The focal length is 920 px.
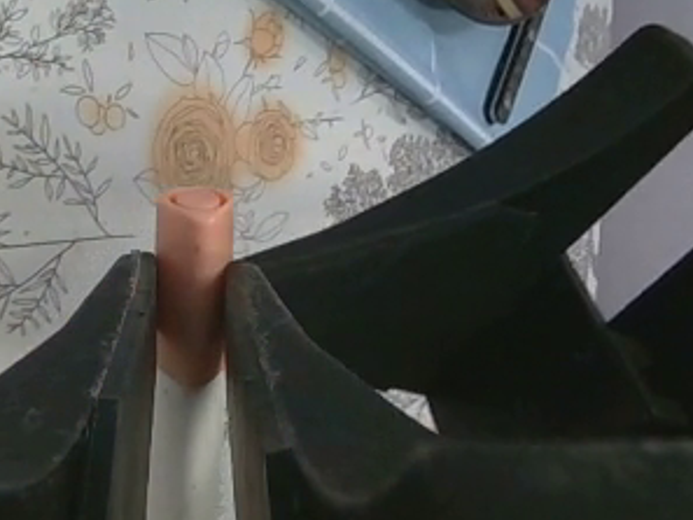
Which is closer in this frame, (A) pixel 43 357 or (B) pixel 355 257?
(A) pixel 43 357

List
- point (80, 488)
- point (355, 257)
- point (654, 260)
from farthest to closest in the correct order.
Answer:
point (654, 260) > point (355, 257) > point (80, 488)

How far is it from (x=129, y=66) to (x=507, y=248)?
5.52 inches

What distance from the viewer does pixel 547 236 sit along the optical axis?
0.196 metres

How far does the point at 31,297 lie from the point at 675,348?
165 mm

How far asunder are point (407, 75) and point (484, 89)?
0.311ft

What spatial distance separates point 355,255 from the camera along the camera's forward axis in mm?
184

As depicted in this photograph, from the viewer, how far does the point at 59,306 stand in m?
0.263

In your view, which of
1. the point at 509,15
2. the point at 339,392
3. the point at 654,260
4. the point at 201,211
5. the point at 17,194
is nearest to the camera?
the point at 339,392

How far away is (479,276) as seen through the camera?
19.9cm

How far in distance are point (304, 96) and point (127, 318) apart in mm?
247

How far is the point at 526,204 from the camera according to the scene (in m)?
0.187

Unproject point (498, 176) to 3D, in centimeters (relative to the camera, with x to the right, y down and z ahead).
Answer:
(3.0, -1.7, 19.0)

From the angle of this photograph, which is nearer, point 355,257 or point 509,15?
point 355,257

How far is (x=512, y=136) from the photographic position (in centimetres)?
19.5

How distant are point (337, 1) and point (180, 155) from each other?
0.279 ft

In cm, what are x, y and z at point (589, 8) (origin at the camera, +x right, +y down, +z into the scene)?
(14.5, -15.3, 56.9)

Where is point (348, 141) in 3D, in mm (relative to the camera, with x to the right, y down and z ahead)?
(0, -49, 375)

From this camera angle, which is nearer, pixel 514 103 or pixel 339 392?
pixel 339 392

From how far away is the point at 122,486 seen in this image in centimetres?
9.0

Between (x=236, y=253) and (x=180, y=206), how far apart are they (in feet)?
0.621

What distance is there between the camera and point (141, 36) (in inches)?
10.96

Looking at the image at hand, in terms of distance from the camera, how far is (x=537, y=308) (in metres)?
0.206
